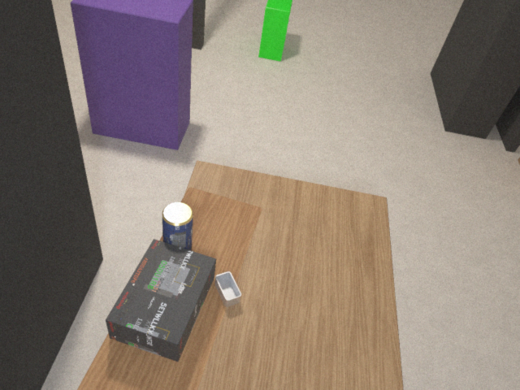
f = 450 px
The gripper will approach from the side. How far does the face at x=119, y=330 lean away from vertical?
about 0 degrees
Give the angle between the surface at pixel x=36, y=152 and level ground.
about 90 degrees
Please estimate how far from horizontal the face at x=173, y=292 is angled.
about 0 degrees
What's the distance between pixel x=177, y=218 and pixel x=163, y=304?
about 18 cm
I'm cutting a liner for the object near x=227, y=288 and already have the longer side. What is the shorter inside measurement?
about 3 cm
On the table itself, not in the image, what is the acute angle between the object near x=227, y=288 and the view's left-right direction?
about 64 degrees
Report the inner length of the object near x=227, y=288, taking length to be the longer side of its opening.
about 6 cm
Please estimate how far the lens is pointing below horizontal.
about 45 degrees
